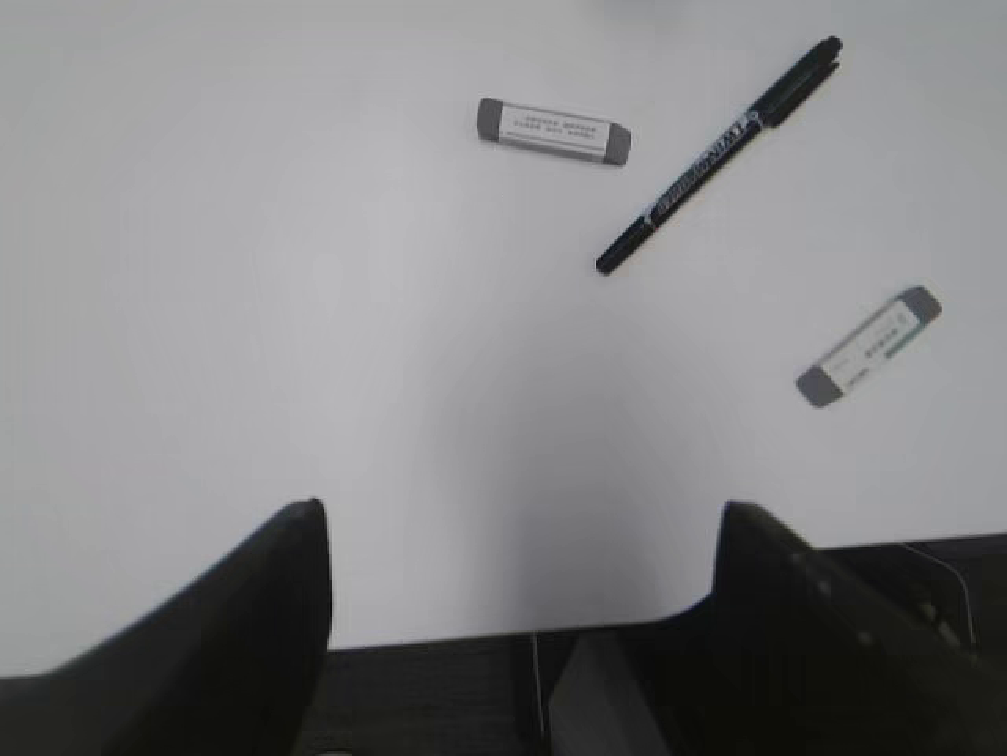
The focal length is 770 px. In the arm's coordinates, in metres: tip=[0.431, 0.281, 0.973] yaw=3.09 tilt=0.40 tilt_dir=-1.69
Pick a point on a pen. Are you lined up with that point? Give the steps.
Pen: pixel (815, 66)
Going straight down, the gripper lands at: (498, 447)
Gap right in the image ≈ 0.130 m
Gap up in the image ≈ 0.160 m
Image right, in the arm's axes = (cos(yaw), sin(yaw)) = (cos(3.09), sin(3.09)) = (-0.999, 0.052)
Image up, in the arm's axes = (-sin(yaw), cos(yaw)) = (-0.052, -0.999)
Move = gap right · image right + gap up · image up = 0.130 · (-0.999, 0.052) + 0.160 · (-0.052, -0.999) = (-0.138, -0.153) m
Target = tip + move = (0.431, 0.281) + (-0.138, -0.153) = (0.293, 0.128) m
Distance to move = √((-0.138)² + (-0.153)²) = 0.206 m
Lined up (within 0.02 m)? 0.206 ≥ 0.02, so no
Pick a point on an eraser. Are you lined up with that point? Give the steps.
Eraser: pixel (582, 137)
Going straight down, the gripper lands at: (498, 447)
Gap right in the image ≈ 0.033 m
Gap up in the image ≈ 0.129 m
Image right, in the arm's axes = (cos(yaw), sin(yaw)) = (cos(3.09), sin(3.09)) = (-0.999, 0.052)
Image up, in the arm's axes = (-sin(yaw), cos(yaw)) = (-0.052, -0.999)
Move = gap right · image right + gap up · image up = 0.033 · (-0.999, 0.052) + 0.129 · (-0.052, -0.999) = (-0.040, -0.127) m
Target = tip + move = (0.431, 0.281) + (-0.040, -0.127) = (0.391, 0.154) m
Distance to move = √((-0.040)² + (-0.127)²) = 0.133 m
Lined up (within 0.02 m)? 0.133 ≥ 0.02, so no
